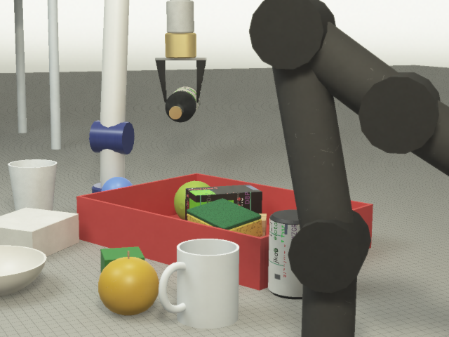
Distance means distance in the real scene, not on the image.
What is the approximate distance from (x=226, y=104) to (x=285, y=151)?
135.0 centimetres

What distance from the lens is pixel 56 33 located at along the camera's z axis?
230.5 centimetres

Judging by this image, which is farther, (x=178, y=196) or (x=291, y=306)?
(x=178, y=196)

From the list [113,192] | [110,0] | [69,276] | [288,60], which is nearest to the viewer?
[288,60]

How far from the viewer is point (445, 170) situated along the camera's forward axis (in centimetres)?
75.5

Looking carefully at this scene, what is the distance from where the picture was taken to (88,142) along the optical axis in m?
2.493

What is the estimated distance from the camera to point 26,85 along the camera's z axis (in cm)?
461.1

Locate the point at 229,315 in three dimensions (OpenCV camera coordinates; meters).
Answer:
(0.007, 0.182, 1.010)

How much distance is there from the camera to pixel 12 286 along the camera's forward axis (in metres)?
1.078

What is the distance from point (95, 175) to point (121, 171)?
32.9 centimetres

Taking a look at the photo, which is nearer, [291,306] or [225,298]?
[225,298]

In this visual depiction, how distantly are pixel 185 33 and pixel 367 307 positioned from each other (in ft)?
3.622

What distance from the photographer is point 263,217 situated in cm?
134.9

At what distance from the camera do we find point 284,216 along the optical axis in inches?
43.81

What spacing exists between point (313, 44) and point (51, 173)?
0.838 meters

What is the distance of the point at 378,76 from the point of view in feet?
2.462

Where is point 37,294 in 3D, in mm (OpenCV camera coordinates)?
(-256, 173, 1118)
